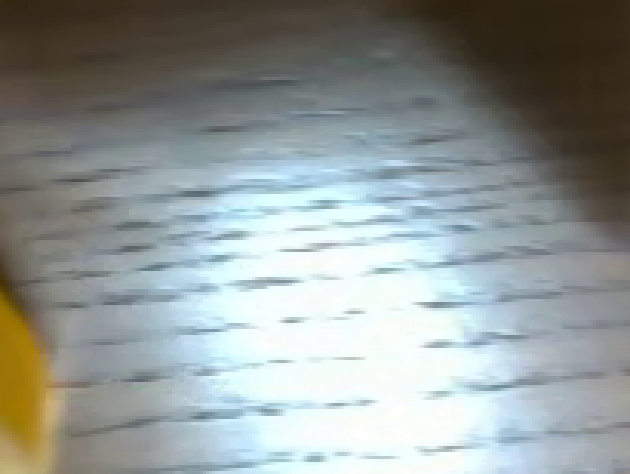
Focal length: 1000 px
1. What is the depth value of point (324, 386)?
The camera is 12.2 centimetres from point (324, 386).
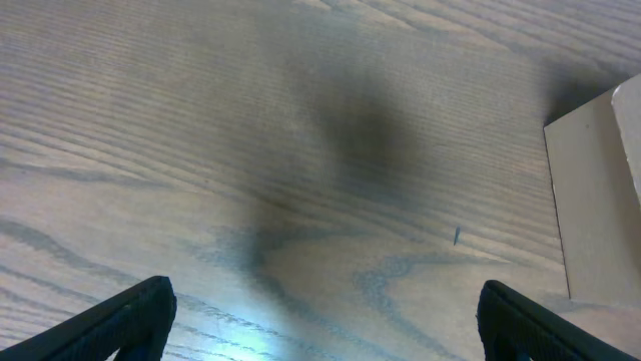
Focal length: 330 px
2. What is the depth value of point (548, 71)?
The camera is 27.8 centimetres from point (548, 71).
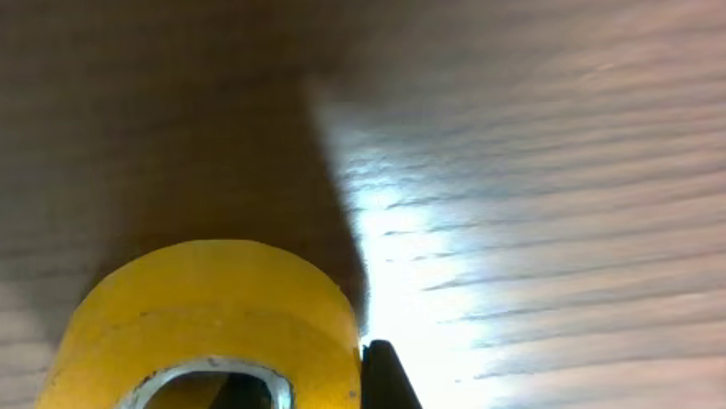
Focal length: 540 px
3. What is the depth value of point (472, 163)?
The camera is 9.2 centimetres from point (472, 163).
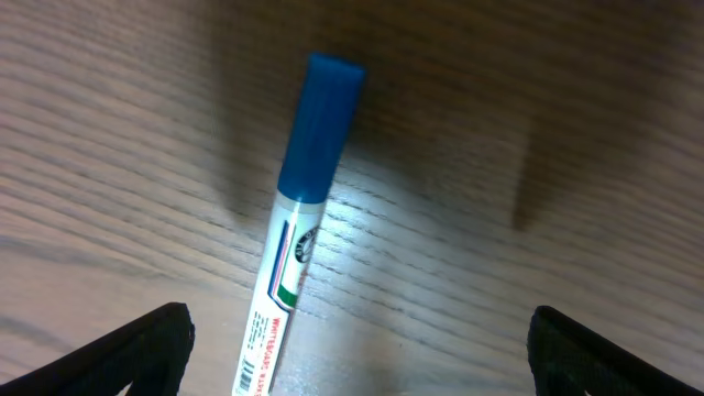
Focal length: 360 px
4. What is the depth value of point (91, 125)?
The camera is 11.1 centimetres from point (91, 125).
